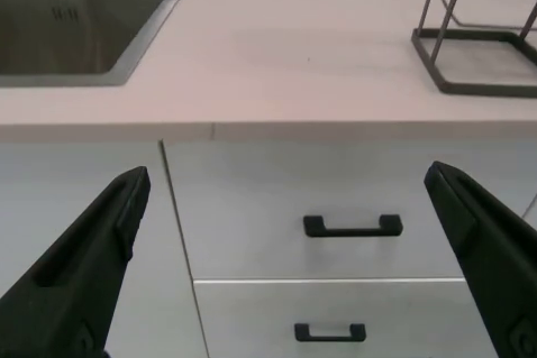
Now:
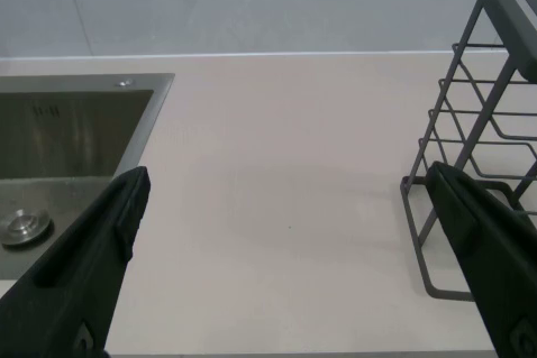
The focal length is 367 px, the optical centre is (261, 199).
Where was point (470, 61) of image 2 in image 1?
out of view
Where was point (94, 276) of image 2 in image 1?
on the gripper
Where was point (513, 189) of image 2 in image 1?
[518, 34]
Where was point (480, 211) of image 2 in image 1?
on the gripper
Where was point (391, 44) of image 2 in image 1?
out of view
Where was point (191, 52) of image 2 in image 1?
out of view
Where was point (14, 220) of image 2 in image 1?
hidden
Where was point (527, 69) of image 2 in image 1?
out of view
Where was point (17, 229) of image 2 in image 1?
hidden
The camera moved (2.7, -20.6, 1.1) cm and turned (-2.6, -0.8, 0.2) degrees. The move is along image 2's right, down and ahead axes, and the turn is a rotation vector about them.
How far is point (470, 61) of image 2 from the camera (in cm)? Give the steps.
Same point in image 1: out of view, so can't triangulate
Depth ≈ 64.2 cm
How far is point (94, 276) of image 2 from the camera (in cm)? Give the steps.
Same point in image 1: it moves with the camera, so can't triangulate
Depth ≈ 8.5 cm
